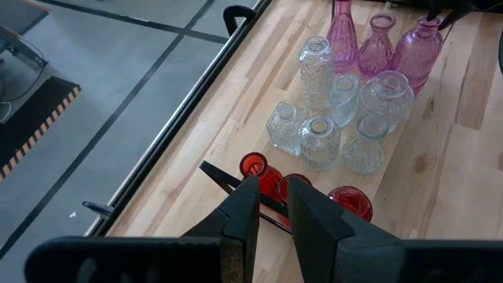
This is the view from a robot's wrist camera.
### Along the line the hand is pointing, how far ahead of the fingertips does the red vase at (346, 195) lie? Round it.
14cm

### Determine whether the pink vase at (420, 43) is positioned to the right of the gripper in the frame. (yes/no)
yes

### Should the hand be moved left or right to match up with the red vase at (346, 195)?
right

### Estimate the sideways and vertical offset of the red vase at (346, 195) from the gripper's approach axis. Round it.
9cm right / 9cm down

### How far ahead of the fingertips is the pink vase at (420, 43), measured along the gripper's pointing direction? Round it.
30cm

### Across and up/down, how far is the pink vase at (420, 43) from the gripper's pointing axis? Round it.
24cm right / 7cm up

